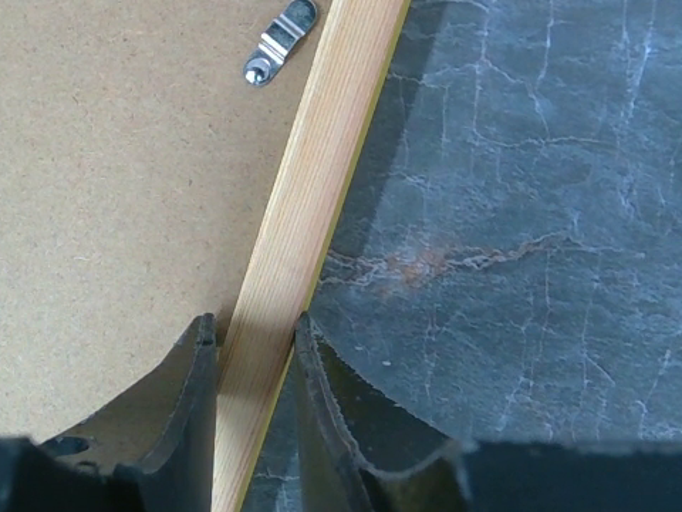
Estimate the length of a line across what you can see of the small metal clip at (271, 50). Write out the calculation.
Physical size ≈ 2.5 cm
Edges: (247, 81), (311, 0)
Size in the image = √((311 − 247)² + (81 − 0)²) = 103 px
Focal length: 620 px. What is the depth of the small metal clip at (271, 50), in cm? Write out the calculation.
Distance = focal length × physical size ÷ size in the image = 620 × 2.5 ÷ 103 = 15.0 cm
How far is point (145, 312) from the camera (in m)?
0.17
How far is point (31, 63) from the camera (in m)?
0.17
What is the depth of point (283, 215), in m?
0.15
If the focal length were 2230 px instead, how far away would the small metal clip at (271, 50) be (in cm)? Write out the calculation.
Distance = focal length × physical size ÷ size in the image = 2230 × 2.5 ÷ 103 = 54.1 cm
